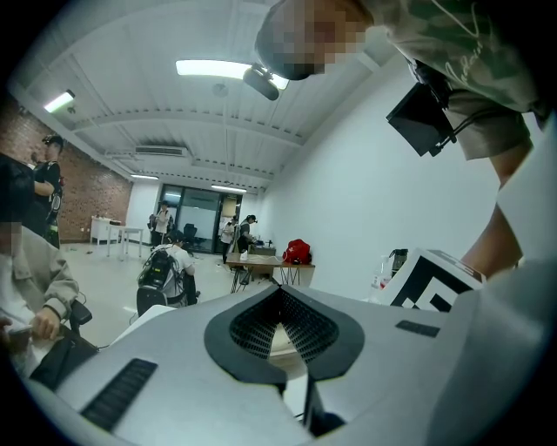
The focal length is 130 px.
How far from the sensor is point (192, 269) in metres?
1.32

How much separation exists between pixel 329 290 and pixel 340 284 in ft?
0.56

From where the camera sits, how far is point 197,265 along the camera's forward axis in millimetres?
2881

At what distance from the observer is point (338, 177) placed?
1285 mm

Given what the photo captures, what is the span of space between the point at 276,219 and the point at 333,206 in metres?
1.62

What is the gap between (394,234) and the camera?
699 millimetres

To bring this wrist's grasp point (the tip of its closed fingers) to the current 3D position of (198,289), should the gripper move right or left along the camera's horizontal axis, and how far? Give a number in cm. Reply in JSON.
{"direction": "left", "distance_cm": 130.1}

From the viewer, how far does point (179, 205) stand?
3573 millimetres

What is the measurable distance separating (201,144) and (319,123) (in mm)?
2393

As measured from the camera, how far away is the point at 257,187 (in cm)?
417.2

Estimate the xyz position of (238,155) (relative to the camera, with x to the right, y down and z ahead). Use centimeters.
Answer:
(-92.6, -157.3, 277.3)

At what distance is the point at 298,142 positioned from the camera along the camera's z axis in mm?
2140

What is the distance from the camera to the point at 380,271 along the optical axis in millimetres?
383

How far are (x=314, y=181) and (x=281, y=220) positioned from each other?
1090 millimetres

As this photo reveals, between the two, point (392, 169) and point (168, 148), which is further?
point (168, 148)

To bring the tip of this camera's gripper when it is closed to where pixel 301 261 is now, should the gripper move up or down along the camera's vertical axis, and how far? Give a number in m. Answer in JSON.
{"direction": "down", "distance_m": 0.406}

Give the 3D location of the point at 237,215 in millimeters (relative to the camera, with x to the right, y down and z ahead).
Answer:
(-1307, -246, 3995)

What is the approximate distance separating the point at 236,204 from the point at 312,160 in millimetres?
2924

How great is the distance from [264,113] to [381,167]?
1.84 metres

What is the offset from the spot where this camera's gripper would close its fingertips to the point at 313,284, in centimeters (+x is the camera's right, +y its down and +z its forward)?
(39.3, 65.3, 130.5)

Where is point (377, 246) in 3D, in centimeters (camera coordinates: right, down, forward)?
(70.6, 16.3, 81.1)

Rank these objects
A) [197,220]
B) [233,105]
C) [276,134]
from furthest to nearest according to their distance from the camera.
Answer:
[197,220], [276,134], [233,105]

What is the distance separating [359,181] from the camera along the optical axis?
1016mm

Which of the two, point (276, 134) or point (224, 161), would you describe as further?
point (224, 161)

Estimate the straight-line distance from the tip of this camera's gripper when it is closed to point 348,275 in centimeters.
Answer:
114.0

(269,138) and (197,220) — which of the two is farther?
(197,220)

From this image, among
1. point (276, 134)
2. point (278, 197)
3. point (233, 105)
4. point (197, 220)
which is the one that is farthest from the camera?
point (197, 220)
